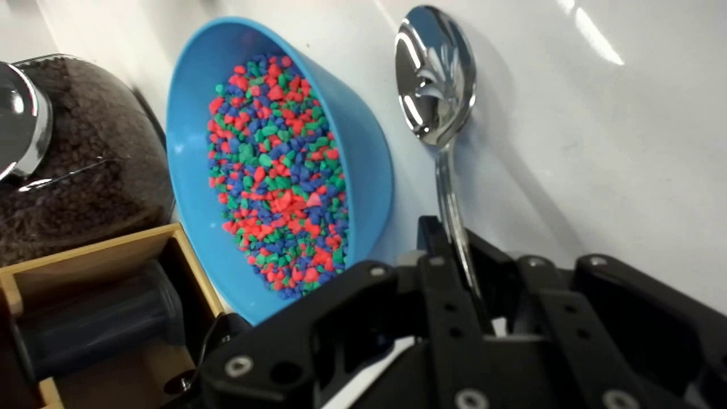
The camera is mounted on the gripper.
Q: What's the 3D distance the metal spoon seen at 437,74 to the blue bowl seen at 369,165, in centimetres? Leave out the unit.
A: 5.2
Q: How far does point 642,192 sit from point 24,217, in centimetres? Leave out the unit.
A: 44.9
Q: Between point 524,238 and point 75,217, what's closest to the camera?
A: point 524,238
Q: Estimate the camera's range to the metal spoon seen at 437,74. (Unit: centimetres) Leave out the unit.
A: 18.8
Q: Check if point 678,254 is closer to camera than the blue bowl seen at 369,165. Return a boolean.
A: true
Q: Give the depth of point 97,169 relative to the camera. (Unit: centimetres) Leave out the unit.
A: 35.7
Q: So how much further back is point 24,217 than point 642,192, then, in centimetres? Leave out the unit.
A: 19.8
